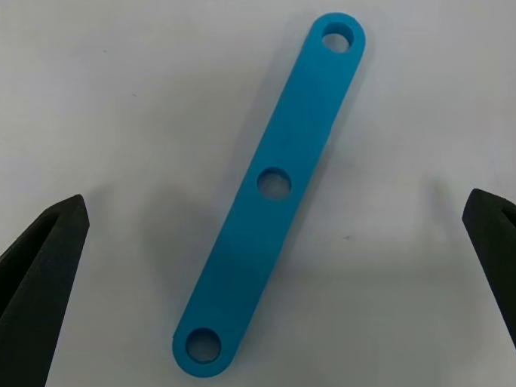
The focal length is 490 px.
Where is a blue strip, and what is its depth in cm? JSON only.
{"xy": [246, 250], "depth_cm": 14.0}
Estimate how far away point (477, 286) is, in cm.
14.9
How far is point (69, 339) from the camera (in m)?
0.143
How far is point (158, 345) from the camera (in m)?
0.143
